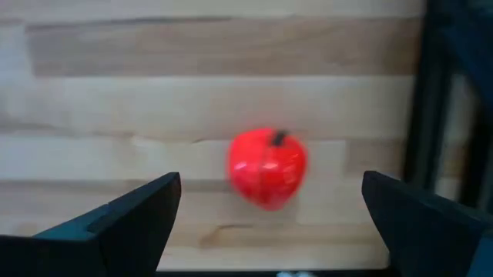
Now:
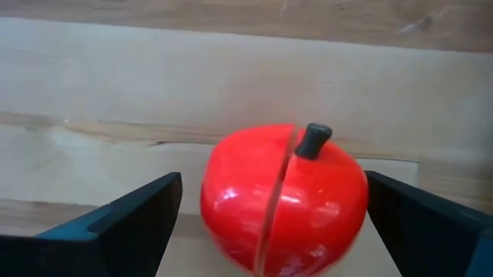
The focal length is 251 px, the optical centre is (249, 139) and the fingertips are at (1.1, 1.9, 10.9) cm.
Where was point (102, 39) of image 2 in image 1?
[157, 85]
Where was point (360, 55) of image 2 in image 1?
[309, 83]
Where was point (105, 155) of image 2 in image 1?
[166, 150]
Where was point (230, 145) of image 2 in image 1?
[238, 142]
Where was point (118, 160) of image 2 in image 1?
[174, 152]
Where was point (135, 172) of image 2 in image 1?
[185, 158]
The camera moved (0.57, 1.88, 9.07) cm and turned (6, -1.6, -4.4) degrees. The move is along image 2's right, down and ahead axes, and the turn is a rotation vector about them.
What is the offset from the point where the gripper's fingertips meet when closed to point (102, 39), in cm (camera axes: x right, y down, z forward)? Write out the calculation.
Same point in image 1: (157, 85)
Lens distortion: small
Corrected for the turn = (157, 85) rotated by (-6, 1.6, 4.4) degrees = (170, 106)
Shift in x = 170 - 102 = 68 px
Pixels from centre = 170 - 249 = -79 px
Depth = (focal length * move right - pixels from centre * move ahead) / shift = (251 * 0.57 - (-79) * 9.07) / 68 = (143.07 - (-716.53)) / 68 = 859.6 / 68 = 12.6 cm
Right of the camera = (x - centre x) * depth / focal length = (102 - 249) * 12.6 / 251 = -7.4 cm
Down from the camera = (y - centre y) * depth / focal length = (39 - 139) * 12.6 / 251 = -5.0 cm
Offset = (right, down, depth) - fingertips = (-7.4, -5.0, 12.6) - (1.1, 1.9, 10.9) = (-8.5, -6.9, 1.7) cm
Would closing now pinch that exact spot? no
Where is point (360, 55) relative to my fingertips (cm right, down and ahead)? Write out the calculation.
Same point in image 1: (309, 83)
Lens distortion: small
Corrected for the turn = (309, 83) rotated by (-6, 1.6, 4.4) degrees = (318, 115)
Shift in y = 115 - 55 = 60 px
Pixels from centre = 115 - 139 = -24 px
Depth = (focal length * move down - pixels from centre * move ahead) / shift = (251 * 1.88 - (-24) * 9.07) / 60 = (471.88 - (-217.68)) / 60 = 689.56 / 60 = 11.5 cm
Right of the camera = (x - centre x) * depth / focal length = (360 - 249) * 11.5 / 251 = 5.1 cm
Down from the camera = (y - centre y) * depth / focal length = (55 - 139) * 11.5 / 251 = -3.8 cm
Offset = (right, down, depth) - fingertips = (5.1, -3.8, 11.5) - (1.1, 1.9, 10.9) = (4.0, -5.7, 0.6) cm
Would closing now pinch that exact spot? no
